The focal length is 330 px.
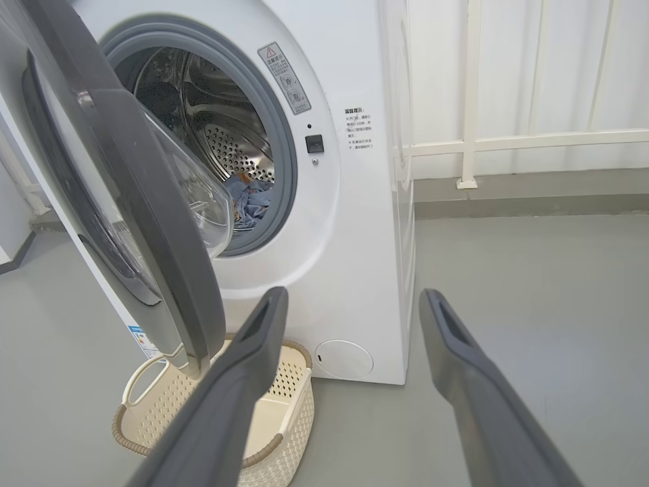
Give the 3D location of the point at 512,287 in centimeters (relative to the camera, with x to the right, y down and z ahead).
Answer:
(45.5, 10.6, 77.6)

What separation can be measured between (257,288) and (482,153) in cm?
97.7

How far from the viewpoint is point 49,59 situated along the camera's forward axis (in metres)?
0.17

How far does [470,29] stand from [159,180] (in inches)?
38.91

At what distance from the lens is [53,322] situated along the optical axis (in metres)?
0.99

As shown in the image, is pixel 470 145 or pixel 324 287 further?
pixel 470 145

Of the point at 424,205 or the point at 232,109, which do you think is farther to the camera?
the point at 424,205

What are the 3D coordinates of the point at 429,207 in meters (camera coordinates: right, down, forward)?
(0.358, -0.121, 1.107)

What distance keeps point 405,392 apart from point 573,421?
26.0 cm

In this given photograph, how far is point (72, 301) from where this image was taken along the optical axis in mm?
1086

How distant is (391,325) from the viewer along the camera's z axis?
1.650 ft

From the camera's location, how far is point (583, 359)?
56.4 cm

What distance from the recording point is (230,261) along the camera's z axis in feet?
1.81

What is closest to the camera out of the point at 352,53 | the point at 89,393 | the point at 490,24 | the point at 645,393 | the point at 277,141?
the point at 352,53

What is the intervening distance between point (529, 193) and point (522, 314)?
542mm

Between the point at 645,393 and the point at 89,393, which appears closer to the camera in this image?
the point at 645,393

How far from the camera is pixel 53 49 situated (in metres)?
0.17

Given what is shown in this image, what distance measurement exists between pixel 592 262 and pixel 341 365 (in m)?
0.72

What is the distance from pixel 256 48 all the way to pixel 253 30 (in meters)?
0.02

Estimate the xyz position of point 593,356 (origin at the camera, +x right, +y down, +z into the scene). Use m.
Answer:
(0.489, 0.207, 0.564)

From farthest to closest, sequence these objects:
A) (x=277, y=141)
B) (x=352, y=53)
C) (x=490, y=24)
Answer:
1. (x=490, y=24)
2. (x=277, y=141)
3. (x=352, y=53)

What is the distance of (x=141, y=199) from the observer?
20.7cm

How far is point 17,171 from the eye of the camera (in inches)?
55.30
